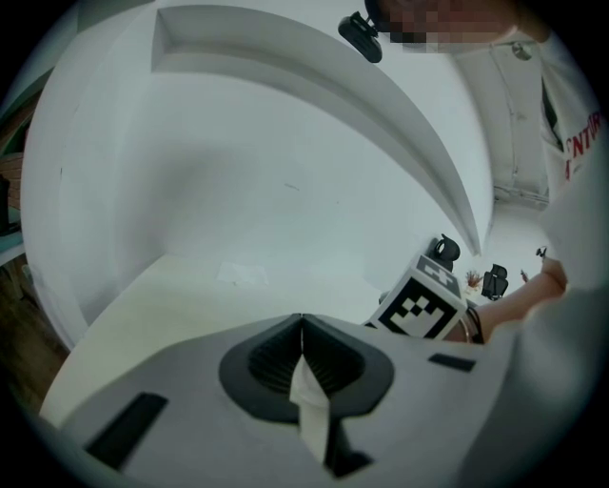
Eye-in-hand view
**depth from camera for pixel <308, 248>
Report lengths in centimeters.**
49.7 centimeters

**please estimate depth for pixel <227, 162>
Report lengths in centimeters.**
33.1 centimeters

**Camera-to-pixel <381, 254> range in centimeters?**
65.1 centimeters

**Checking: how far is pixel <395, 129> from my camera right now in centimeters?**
47.2 centimeters

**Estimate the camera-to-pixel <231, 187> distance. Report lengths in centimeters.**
35.6 centimeters

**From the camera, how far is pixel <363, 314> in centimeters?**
37.2 centimeters

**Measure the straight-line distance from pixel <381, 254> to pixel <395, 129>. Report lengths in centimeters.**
59.2 centimeters

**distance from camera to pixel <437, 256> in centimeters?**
76.8 centimeters

